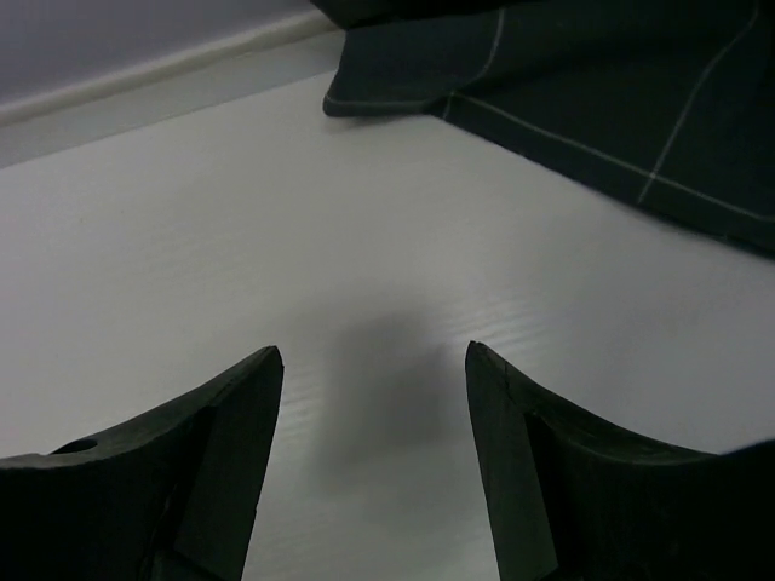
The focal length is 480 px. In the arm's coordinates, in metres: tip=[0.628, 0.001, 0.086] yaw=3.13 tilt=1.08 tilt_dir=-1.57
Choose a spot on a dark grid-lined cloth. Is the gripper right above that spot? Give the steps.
Dark grid-lined cloth: at (642, 99)
Going straight down, the gripper lands at: (382, 365)
Gap right in the picture ~ 0.107 m
Gap up in the picture ~ 0.102 m
Picture right, in the arm's axes = (cos(yaw), sin(yaw)) = (cos(3.13), sin(3.13)) = (-1.000, 0.012)
Picture up, in the arm's axes = (-sin(yaw), cos(yaw)) = (-0.012, -1.000)
Move = gap right * picture right + gap up * picture up = 0.107 * (-1.000, 0.012) + 0.102 * (-0.012, -1.000) = (-0.108, -0.101) m
Target = tip + move = (0.628, 0.001) + (-0.108, -0.101) = (0.520, -0.100) m
Distance to move = sqrt((-0.108)**2 + (-0.101)**2) = 0.148 m
Lined up (within 0.02 m)? 0.148 >= 0.02, so no
